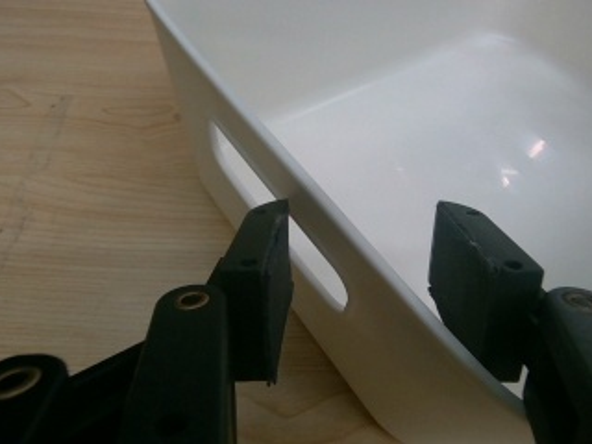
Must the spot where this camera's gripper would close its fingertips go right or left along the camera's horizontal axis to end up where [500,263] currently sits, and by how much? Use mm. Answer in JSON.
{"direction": "right", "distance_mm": 18}

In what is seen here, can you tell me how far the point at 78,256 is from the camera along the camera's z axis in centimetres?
17.9

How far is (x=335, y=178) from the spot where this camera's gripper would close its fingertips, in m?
0.098

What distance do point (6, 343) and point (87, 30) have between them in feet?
0.661

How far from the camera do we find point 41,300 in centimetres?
16.8

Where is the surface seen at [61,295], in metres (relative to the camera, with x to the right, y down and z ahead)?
(-0.095, 0.030, 0.170)

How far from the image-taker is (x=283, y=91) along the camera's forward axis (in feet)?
0.720

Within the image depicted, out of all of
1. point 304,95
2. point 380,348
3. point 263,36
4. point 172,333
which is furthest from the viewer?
point 304,95

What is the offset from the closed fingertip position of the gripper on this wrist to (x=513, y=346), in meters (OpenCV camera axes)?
(0.021, 0.017, -0.041)

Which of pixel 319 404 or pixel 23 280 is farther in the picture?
pixel 23 280

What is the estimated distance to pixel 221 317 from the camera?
67mm

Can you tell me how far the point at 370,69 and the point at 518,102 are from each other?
3.96 inches

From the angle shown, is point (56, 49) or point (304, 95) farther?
point (56, 49)

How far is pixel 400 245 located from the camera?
0.188 m

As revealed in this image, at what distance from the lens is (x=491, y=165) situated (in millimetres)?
218

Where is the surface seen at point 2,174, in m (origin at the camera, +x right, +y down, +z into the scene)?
(-0.140, -0.023, 0.200)

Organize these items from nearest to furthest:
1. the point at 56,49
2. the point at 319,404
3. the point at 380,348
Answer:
the point at 380,348 < the point at 319,404 < the point at 56,49

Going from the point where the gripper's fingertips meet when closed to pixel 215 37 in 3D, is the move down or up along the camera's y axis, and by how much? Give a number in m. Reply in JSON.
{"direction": "up", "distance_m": 0.089}

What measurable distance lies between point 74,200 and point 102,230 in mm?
23

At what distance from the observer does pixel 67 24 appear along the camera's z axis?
10.52 inches

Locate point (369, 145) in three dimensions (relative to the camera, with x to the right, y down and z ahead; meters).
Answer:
(0.041, -0.042, 0.219)

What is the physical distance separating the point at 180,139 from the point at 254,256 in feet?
0.522

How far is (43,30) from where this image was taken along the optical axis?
0.262 metres

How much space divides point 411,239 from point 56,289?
15.6 cm

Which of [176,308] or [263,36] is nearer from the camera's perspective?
[176,308]

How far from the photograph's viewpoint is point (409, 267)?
0.181 metres
